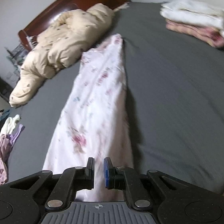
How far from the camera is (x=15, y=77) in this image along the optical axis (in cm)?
217.6

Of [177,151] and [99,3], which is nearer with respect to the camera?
[177,151]

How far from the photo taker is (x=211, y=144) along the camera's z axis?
0.601 ft

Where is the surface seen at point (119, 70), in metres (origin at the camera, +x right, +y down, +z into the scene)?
(0.022, -0.125, 0.439)

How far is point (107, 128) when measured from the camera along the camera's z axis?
29.1 cm

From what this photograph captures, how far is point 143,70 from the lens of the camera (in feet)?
1.30

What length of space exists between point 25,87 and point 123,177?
0.97m

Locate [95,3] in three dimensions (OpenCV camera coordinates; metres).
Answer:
(-0.173, -1.431, 1.553)

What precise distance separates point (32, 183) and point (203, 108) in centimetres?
26.7

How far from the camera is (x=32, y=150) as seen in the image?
444 mm

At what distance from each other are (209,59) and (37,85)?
93.3 cm

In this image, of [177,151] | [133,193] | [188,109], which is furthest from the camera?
[188,109]

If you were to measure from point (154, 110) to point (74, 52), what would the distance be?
2.120 ft

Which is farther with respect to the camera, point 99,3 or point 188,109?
point 99,3

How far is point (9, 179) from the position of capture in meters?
0.41

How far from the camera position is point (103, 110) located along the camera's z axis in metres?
0.35

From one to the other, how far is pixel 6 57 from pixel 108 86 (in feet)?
7.99

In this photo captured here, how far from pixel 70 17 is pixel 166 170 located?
1.40 m

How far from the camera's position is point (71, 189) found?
6.5cm

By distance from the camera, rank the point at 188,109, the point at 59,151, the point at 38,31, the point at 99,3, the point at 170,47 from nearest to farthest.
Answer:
the point at 188,109
the point at 59,151
the point at 170,47
the point at 99,3
the point at 38,31

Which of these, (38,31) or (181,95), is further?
(38,31)

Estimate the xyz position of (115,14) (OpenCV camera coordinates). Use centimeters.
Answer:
(5.6, -98.2, 126.5)

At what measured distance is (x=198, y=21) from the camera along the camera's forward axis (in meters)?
0.30
